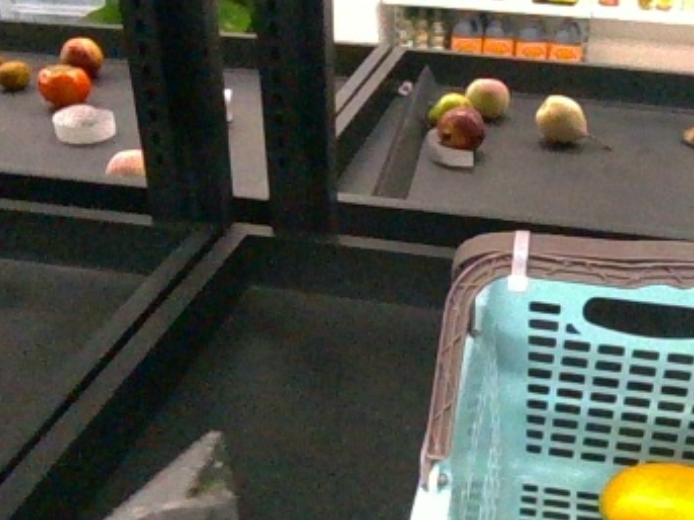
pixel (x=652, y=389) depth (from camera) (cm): 61.5
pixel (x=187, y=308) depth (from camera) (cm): 83.4
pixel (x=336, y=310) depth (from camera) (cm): 92.3
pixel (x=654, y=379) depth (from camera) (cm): 61.1
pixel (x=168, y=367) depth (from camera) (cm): 80.1
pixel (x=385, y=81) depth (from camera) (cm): 149.2
